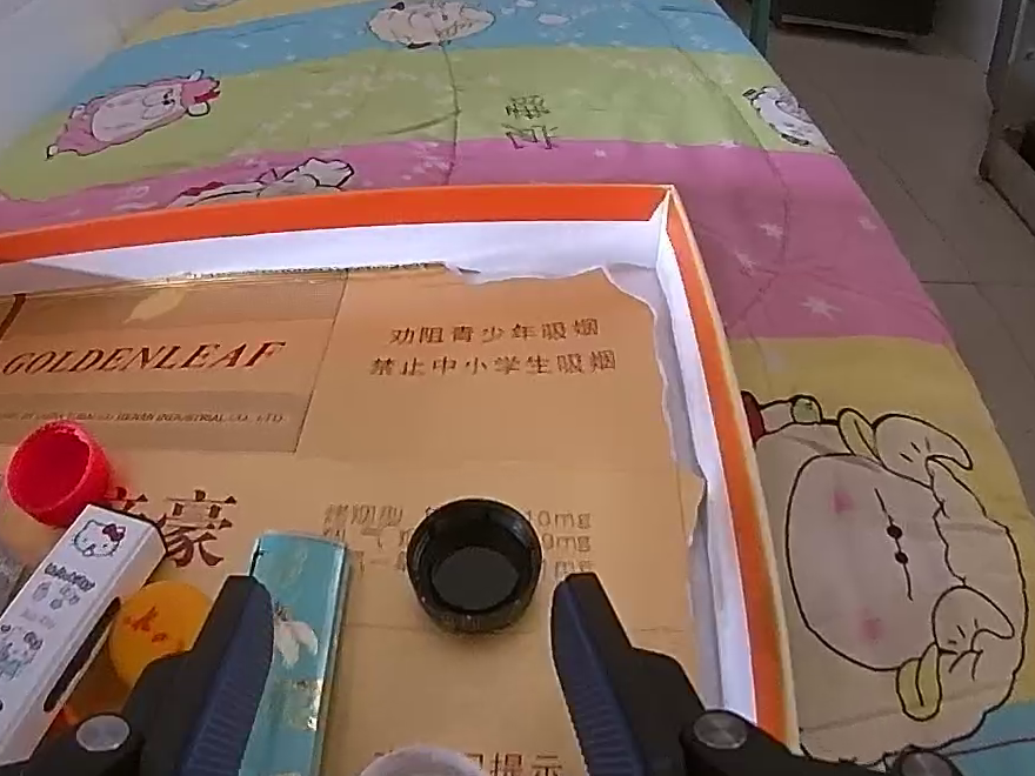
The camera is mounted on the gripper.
A person stands across from the camera looking straight at it. To that person, is the black cap at (473, 563) on the left or right side of the yellow ball?
left
Scanning the photo from the right edge inward, does the yellow ball show up earlier than the black cap at (473, 563)?
no
Compared with panning right, does panning the camera left carry less or more chance of the tray at (708, 338) blocking the middle of the view?
less
If the tray at (708, 338) must leave the photo by the nearest side, which way does it travel, left or right?
right
From which side should air be blown at the teal box at (281, 702) to move it away from the photo's middle, right or left?
right
